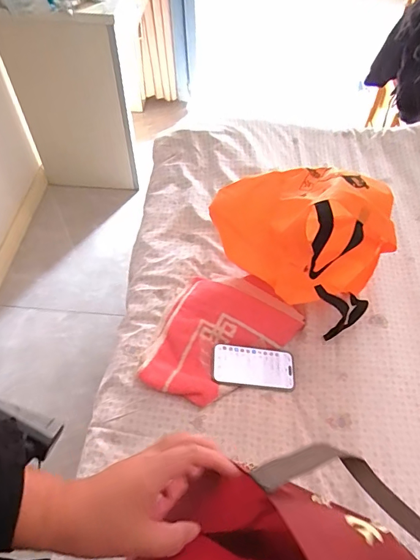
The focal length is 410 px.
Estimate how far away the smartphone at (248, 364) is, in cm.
79.3
